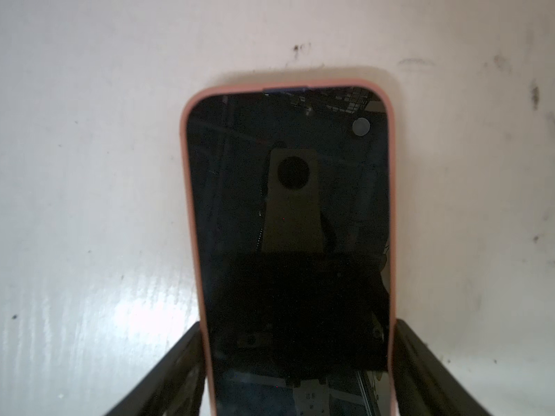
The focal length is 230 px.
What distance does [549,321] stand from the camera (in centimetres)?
9.5

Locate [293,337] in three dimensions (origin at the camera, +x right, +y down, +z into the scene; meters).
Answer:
(0.006, 0.044, 0.086)

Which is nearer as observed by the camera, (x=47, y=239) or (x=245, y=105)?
(x=245, y=105)

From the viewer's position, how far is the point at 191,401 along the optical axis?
8.6 centimetres

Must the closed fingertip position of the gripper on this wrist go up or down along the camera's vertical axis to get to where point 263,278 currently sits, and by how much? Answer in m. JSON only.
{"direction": "up", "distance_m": 0.024}

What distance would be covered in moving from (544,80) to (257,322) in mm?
143

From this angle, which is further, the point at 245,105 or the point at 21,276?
the point at 21,276

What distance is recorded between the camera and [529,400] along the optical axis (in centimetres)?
10.0

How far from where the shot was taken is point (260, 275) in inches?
3.35

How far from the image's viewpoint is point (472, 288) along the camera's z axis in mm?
95

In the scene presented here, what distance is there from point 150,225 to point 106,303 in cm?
3.6

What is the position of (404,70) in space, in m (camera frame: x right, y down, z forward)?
(0.049, -0.050, 0.085)

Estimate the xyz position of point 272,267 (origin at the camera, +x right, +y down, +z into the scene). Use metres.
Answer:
(-0.001, 0.020, 0.085)

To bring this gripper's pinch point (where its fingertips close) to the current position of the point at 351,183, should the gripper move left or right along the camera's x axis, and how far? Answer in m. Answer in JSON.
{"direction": "right", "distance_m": 0.019}

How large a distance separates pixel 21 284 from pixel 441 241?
17.0 centimetres

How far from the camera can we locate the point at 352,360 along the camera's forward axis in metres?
0.09

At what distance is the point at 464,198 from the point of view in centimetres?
9.0

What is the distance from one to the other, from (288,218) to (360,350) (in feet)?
0.17

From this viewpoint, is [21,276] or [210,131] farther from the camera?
[21,276]

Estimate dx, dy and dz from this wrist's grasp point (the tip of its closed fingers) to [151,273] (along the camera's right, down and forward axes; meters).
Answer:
(-0.058, -0.024, 0.005)

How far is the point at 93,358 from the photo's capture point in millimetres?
105

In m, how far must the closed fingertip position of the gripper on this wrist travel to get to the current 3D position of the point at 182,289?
0.05

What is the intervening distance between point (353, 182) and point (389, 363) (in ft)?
0.21

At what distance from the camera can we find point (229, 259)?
0.09 metres

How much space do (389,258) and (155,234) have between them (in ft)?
0.30
